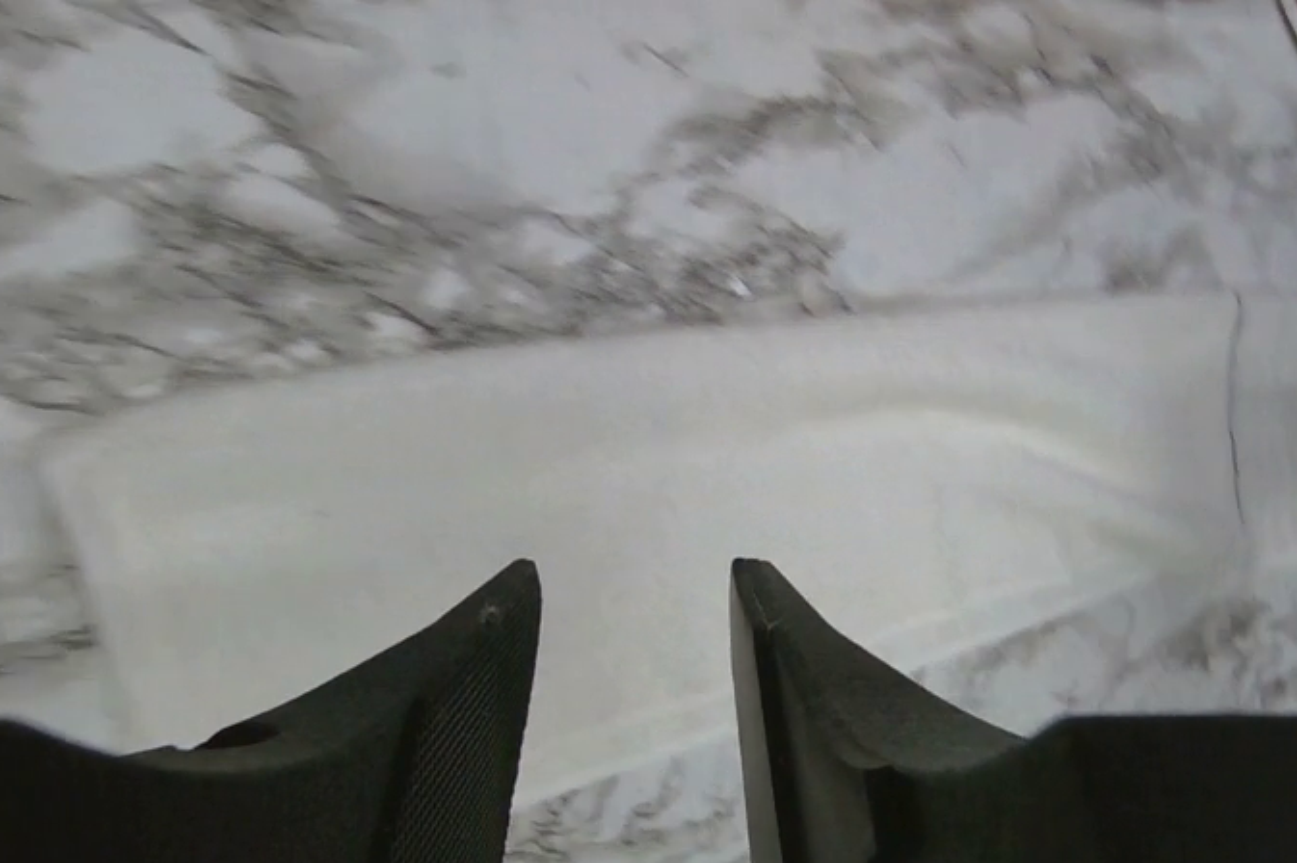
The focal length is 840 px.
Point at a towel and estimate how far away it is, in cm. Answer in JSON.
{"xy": [981, 461], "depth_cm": 38.3}
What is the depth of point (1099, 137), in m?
0.407
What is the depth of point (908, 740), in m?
0.070
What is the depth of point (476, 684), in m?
0.094
